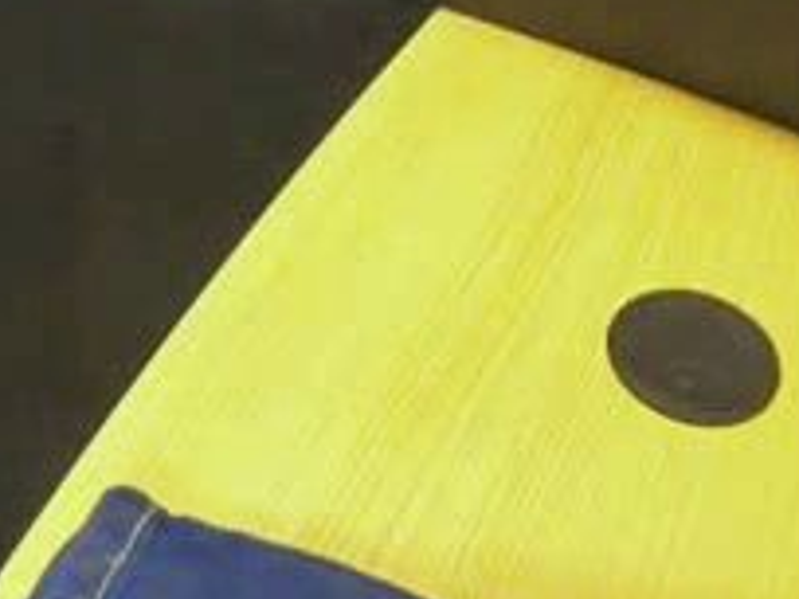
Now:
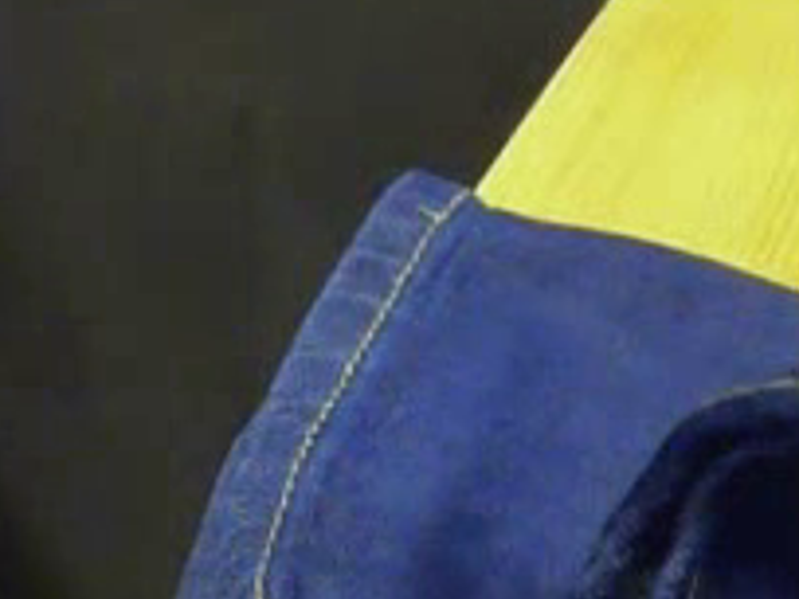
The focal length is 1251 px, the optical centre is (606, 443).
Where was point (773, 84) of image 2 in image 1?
[458, 222]
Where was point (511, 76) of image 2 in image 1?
[276, 151]
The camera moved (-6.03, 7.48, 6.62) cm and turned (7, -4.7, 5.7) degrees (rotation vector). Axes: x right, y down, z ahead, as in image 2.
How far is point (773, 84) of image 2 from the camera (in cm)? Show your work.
In image 1: (458, 222)
Lens distortion: too large to triangulate
Depth by eye ≈ 30.2 cm
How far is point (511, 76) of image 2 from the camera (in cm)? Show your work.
In image 1: (276, 151)
Lens distortion: too large to triangulate
Depth by eye ≈ 42.4 cm
